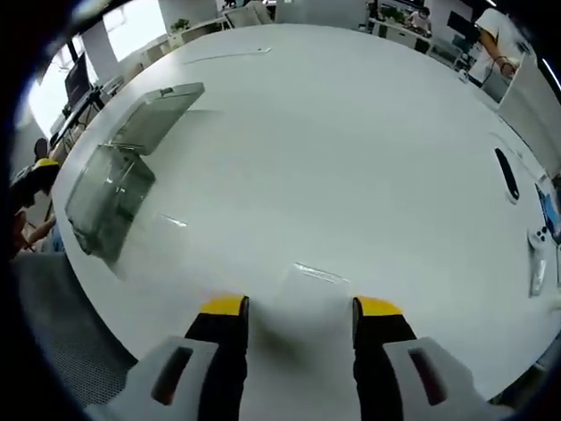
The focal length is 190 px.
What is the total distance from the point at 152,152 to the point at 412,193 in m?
0.310

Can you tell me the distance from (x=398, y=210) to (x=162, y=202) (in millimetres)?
224

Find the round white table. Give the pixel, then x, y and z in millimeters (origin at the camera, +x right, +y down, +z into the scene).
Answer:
(350, 141), at (72, -73, 178)

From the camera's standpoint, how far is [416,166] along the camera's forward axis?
159mm

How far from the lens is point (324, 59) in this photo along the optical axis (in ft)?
0.971

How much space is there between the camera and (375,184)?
0.153 meters

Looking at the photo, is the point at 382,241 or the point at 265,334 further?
the point at 382,241

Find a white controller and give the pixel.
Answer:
[536,265]

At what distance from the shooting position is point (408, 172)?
156 mm

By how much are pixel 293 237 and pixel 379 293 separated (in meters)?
0.078

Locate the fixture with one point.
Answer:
[110,198]

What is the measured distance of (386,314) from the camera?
68 millimetres

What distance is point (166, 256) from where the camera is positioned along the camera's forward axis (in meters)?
0.141

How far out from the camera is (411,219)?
0.135m

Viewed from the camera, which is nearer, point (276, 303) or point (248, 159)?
point (276, 303)

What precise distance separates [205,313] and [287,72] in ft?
1.143

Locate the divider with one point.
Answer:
(306, 296)

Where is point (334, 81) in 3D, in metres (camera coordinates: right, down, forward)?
(0.081, -0.209, 0.242)

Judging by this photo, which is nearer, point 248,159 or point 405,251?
point 405,251

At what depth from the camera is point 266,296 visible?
12.2 cm

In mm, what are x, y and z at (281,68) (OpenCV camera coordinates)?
(-4, -265, 277)
